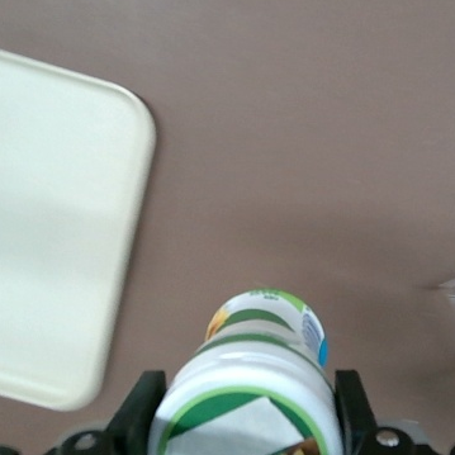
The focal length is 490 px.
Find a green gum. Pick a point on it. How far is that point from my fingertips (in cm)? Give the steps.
Where the fingertips would meet: pixel (251, 387), depth ~ 15.5 cm
Green gum: pixel (246, 423), depth ~ 12.5 cm
Forward = object depth - fingertip depth = 12.5 - 15.5 = -3.0 cm
Right of the fingertips ~ 0.1 cm
Down from the fingertips ~ -0.1 cm
Total distance = sqrt(forward**2 + right**2 + down**2) = sqrt((-3.0)**2 + 0.1**2 + (-0.1)**2) = 3.0 cm
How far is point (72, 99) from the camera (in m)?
0.361
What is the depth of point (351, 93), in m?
0.359
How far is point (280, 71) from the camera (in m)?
0.357
